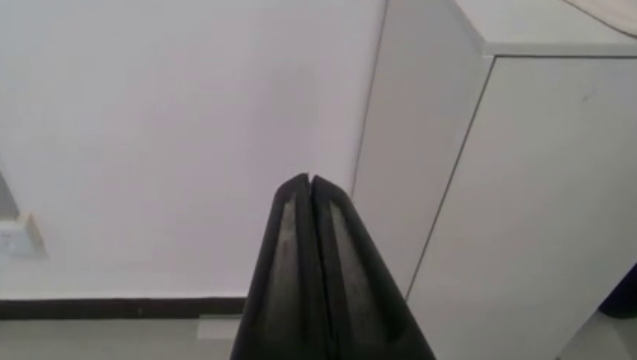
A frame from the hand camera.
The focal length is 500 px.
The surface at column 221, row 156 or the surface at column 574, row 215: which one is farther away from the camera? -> The more distant is the surface at column 221, row 156.
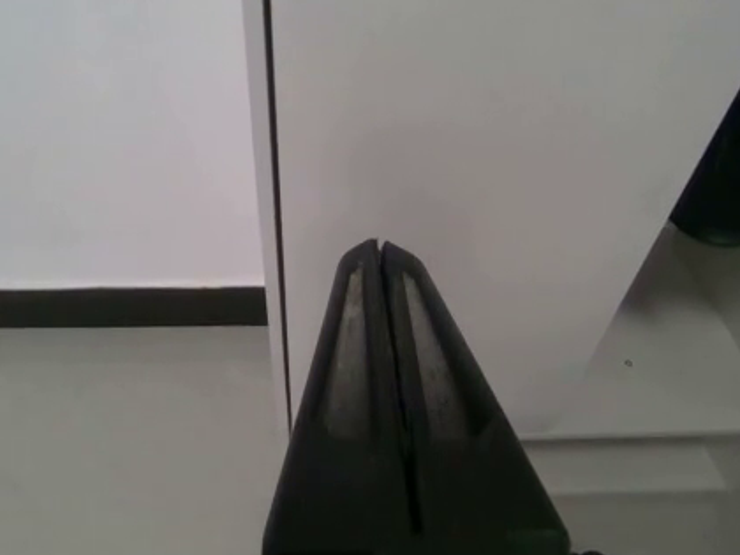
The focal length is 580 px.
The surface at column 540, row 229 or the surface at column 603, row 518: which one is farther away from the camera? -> The more distant is the surface at column 603, row 518.
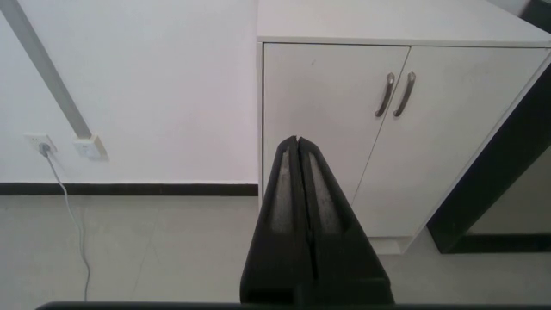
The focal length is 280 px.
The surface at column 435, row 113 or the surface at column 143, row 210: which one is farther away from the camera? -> The more distant is the surface at column 143, row 210.
